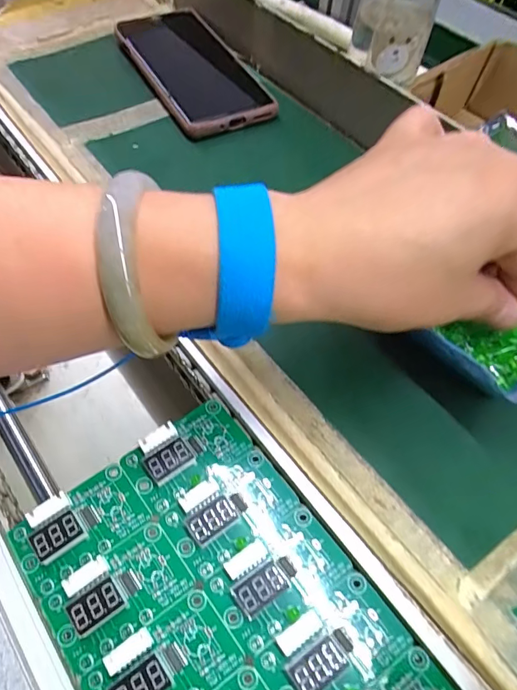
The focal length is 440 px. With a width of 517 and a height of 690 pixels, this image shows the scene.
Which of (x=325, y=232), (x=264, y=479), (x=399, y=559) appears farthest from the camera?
(x=264, y=479)

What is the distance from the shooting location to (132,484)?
8.16 inches

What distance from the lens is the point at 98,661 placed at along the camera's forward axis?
0.534 ft

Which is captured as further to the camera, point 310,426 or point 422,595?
point 310,426

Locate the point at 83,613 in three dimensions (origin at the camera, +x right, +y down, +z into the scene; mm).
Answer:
(-75, 116, 167)

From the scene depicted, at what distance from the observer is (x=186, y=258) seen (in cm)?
15.3

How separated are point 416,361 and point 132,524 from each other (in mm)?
171

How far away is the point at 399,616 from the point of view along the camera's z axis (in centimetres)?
18.5

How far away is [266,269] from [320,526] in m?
0.124

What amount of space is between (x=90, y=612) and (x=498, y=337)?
0.760 ft

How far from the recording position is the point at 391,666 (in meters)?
0.174

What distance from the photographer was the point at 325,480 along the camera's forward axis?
0.679 feet

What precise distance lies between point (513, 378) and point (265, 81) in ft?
1.076

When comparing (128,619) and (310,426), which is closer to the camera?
(128,619)

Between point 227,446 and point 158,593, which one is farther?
point 227,446

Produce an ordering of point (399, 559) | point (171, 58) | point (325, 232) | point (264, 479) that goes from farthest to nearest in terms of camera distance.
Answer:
point (171, 58)
point (264, 479)
point (399, 559)
point (325, 232)

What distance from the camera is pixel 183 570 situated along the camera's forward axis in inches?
7.35

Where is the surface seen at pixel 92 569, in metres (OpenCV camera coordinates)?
(-0.075, 0.102, 0.179)

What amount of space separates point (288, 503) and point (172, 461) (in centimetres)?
6.0

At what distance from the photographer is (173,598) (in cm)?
18.0

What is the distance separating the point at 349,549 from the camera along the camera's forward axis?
19.9 cm

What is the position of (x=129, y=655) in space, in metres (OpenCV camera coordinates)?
(-0.053, 0.130, 0.162)
